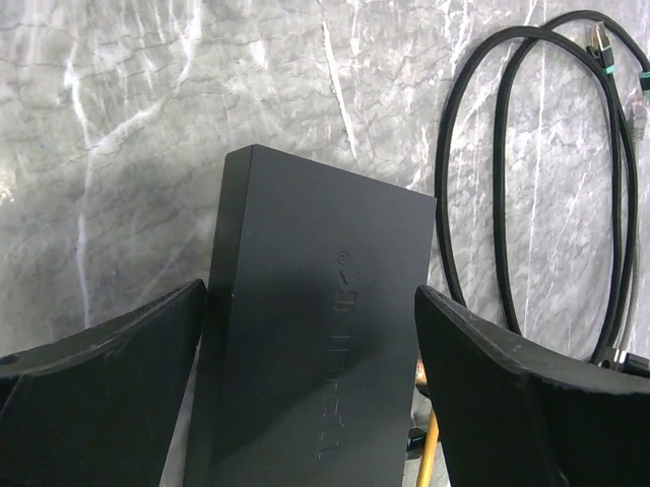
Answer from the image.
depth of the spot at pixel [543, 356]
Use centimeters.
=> 8.2 cm
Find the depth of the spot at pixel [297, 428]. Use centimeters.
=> 15.0 cm
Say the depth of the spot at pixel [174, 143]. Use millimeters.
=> 146 mm
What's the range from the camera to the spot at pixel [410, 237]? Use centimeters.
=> 17.9 cm
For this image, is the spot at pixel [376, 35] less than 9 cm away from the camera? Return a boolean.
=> False
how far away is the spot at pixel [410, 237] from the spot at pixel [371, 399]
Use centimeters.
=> 7.3 cm
